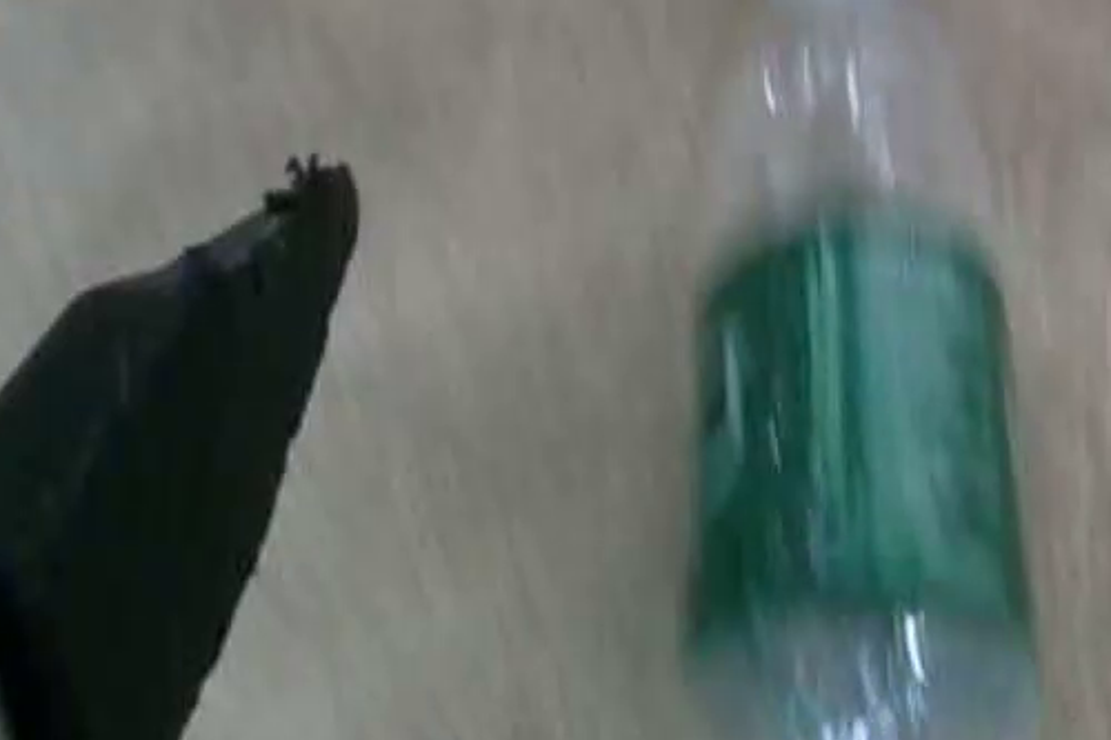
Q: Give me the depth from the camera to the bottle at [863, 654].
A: 0.159 m
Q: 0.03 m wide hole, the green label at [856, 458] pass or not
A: no
